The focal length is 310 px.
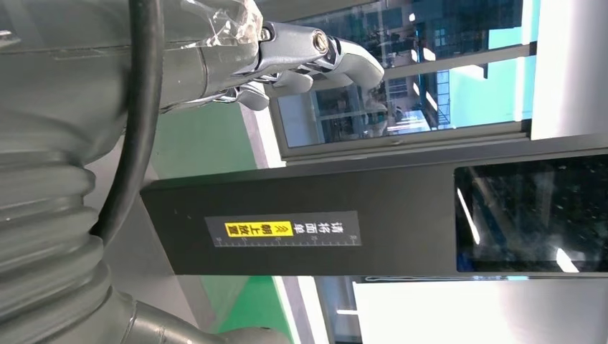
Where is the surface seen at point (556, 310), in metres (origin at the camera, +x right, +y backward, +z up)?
(2.260, -2.753, -1.231)

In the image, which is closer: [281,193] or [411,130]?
[281,193]

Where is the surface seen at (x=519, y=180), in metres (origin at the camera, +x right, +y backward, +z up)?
(0.215, -0.307, -0.007)

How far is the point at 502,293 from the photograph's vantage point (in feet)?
9.362

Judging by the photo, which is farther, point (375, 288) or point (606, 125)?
point (375, 288)

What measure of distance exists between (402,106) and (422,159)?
218.9cm

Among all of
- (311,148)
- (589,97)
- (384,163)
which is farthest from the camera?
(311,148)

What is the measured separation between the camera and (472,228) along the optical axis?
33.9 centimetres

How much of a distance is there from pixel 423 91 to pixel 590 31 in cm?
93.1

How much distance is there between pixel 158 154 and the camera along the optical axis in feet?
1.626

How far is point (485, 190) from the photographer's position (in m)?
0.320

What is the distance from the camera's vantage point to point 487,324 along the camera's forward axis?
3002 mm

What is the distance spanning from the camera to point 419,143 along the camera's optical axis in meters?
2.422

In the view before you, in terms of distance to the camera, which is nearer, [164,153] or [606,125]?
[164,153]

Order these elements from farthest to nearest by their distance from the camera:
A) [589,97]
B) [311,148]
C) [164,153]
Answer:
1. [311,148]
2. [589,97]
3. [164,153]

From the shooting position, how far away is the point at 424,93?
2288 mm

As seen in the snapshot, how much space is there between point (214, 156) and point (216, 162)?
0.046 feet

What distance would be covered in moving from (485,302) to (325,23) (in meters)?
2.905

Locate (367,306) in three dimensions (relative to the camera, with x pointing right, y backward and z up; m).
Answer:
(0.701, -3.407, -1.464)

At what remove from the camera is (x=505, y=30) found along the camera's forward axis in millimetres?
1981

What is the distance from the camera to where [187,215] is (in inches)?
17.22

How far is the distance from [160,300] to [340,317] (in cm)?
355.5

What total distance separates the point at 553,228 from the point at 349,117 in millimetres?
2291
